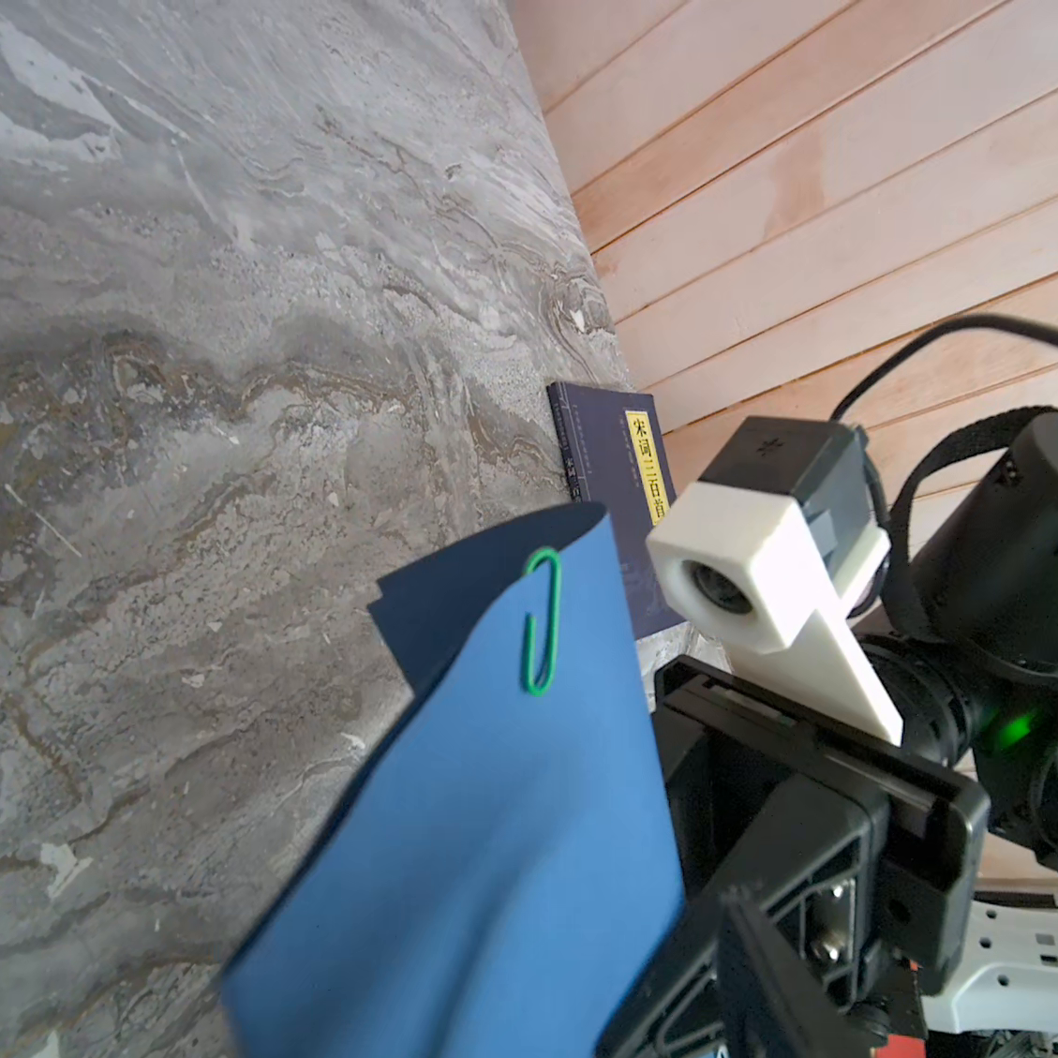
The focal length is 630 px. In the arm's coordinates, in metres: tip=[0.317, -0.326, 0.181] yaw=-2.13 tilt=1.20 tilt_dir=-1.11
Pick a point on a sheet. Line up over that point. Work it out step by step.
Sheet: pixel (481, 876)
Spot straight below the gripper: (456, 929)
Gap right in the picture ~ 0.002 m
Gap up in the picture ~ 0.008 m
Picture right, in the arm's axes = (cos(yaw), sin(yaw)) = (cos(-2.13), sin(-2.13)) = (-0.531, -0.848)
Picture up, in the arm's axes = (-sin(yaw), cos(yaw)) = (0.848, -0.531)
Move = gap right * picture right + gap up * picture up = 0.002 * (-0.531, -0.848) + 0.008 * (0.848, -0.531) = (0.006, -0.006) m
Goal = tip + move = (0.317, -0.326) + (0.006, -0.006) = (0.323, -0.332) m
Length of the move = sqrt(0.006**2 + (-0.006)**2) = 0.008 m
Lined up before moving (within 0.02 m)? 0.008 < 0.02, so yes
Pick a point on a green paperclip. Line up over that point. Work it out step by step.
Green paperclip: pixel (543, 623)
Spot straight below the gripper: (456, 929)
Gap right in the picture ~ -0.006 m (as if seen from straight overhead; perspective puts the point's pixel right of the landing spot)
Gap up in the picture ~ 0.045 m
Picture right, in the arm's axes = (cos(yaw), sin(yaw)) = (cos(-2.13), sin(-2.13)) = (-0.531, -0.848)
Picture up, in the arm's axes = (-sin(yaw), cos(yaw)) = (0.848, -0.531)
Move = gap right * picture right + gap up * picture up = -0.006 * (-0.531, -0.848) + 0.045 * (0.848, -0.531) = (0.041, -0.019) m
Goal = tip + move = (0.317, -0.326) + (0.041, -0.019) = (0.358, -0.345) m
Length of the move = sqrt(0.041**2 + (-0.019)**2) = 0.045 m
Lined up before moving (within 0.02 m)? 0.045 >= 0.02, so no
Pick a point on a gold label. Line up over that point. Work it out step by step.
Gold label: pixel (649, 464)
Spot straight below the gripper: (456, 929)
Gap right in the picture ~ 0.300 m
Gap up in the picture ~ 0.307 m
Picture right, in the arm's axes = (cos(yaw), sin(yaw)) = (cos(-2.13), sin(-2.13)) = (-0.531, -0.848)
Picture up, in the arm's axes = (-sin(yaw), cos(yaw)) = (0.848, -0.531)
Move = gap right * picture right + gap up * picture up = 0.300 * (-0.531, -0.848) + 0.307 * (0.848, -0.531) = (0.101, -0.417) m
Goal = tip + move = (0.317, -0.326) + (0.101, -0.417) = (0.418, -0.743) m
Length of the move = sqrt(0.101**2 + (-0.417)**2) = 0.429 m
Lined up before moving (within 0.02 m)? 0.429 >= 0.02, so no
